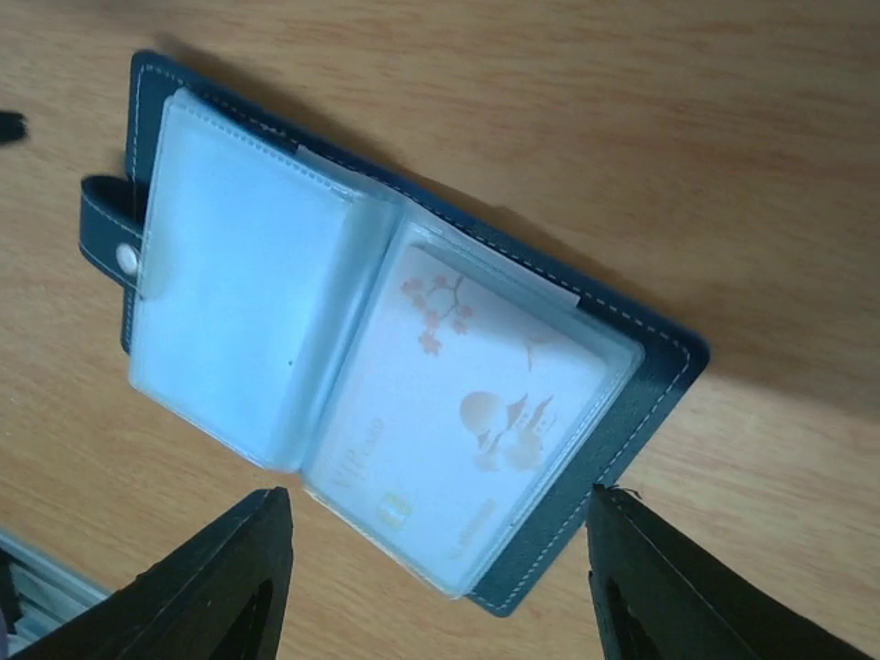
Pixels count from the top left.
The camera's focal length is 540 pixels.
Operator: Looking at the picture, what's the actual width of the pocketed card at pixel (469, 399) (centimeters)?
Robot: 6.0 cm
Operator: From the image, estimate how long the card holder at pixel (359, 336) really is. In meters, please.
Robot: 0.159 m
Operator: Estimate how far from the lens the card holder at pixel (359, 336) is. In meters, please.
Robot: 0.140 m
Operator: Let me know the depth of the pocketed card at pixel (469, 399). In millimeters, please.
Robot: 131 mm
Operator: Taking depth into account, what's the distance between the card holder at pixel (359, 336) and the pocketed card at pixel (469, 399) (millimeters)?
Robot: 33 mm
